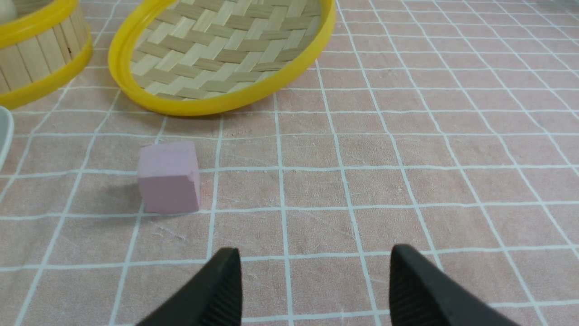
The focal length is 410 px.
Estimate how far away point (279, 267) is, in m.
0.252
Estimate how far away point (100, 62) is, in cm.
42.4
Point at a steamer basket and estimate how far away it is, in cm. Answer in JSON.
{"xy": [206, 55], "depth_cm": 41.3}
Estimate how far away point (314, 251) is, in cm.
26.2
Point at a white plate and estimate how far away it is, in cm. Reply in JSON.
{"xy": [7, 121], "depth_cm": 30.0}
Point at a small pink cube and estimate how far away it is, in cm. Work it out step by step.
Pixel: (168, 171)
Edges: (165, 143), (172, 213)
Span in the image = sqrt((172 - 165)**2 + (213 - 143)**2) = 70 px
True span ~ 4.8 cm
Distance = focal length * true span / span in the image = 410 * 4.8 / 70 = 28.1 cm
